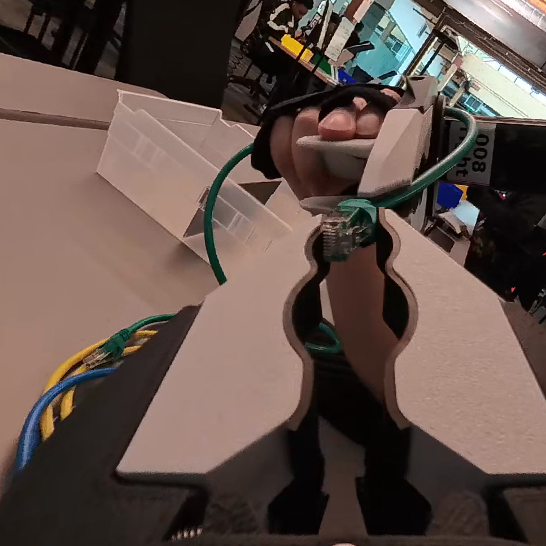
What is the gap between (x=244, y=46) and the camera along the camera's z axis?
4.938 m

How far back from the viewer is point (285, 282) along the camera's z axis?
10.3 centimetres

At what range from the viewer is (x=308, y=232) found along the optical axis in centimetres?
12.0

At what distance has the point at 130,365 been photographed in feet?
0.290

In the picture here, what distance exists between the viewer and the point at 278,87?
4393 millimetres

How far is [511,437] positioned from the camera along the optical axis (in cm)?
6.3

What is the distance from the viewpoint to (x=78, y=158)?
1.926 feet

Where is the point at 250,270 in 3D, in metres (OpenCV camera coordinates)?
(-0.003, -0.001, 0.109)

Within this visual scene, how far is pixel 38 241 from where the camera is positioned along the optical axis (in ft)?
1.422

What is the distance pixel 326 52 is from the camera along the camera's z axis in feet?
11.773
